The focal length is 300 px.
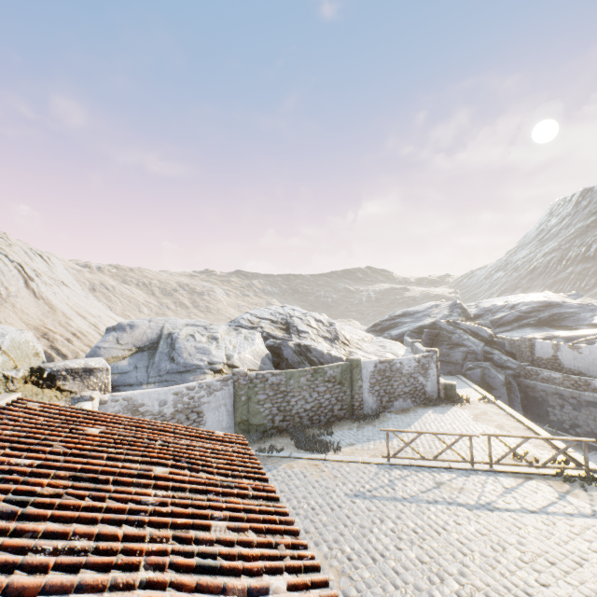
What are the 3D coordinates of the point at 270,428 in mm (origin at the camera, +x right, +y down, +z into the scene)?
(-1329, 6284, 14414)

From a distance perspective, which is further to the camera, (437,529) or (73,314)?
(73,314)

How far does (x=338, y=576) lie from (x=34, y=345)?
15.7 metres

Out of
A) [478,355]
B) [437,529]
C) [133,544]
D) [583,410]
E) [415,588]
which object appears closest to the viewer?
[133,544]

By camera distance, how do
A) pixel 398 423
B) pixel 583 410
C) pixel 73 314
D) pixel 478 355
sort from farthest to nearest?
pixel 73 314 > pixel 478 355 > pixel 583 410 > pixel 398 423

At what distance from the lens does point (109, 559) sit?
2479mm

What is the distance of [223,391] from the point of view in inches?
537

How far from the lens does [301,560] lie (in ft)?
10.7

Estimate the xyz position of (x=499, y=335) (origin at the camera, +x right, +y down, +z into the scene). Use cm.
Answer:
(1925, 353, 2858)

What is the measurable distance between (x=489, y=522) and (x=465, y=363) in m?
19.5

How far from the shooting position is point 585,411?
62.7ft

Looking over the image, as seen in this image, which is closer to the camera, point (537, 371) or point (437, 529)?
point (437, 529)

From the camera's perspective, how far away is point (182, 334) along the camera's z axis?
17219 mm

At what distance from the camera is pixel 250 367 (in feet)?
54.4

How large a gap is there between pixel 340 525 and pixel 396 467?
3782 millimetres

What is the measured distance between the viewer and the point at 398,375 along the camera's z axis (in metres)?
17.5

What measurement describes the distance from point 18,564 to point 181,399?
10.9m

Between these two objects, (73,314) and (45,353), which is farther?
(73,314)

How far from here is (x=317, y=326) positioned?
2641 cm

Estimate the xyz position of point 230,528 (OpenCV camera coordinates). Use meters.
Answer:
(-0.76, 2.60, 3.37)

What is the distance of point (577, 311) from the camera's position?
3153 centimetres

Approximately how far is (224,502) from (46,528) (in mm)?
1895

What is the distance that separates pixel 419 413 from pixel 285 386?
25.5 ft
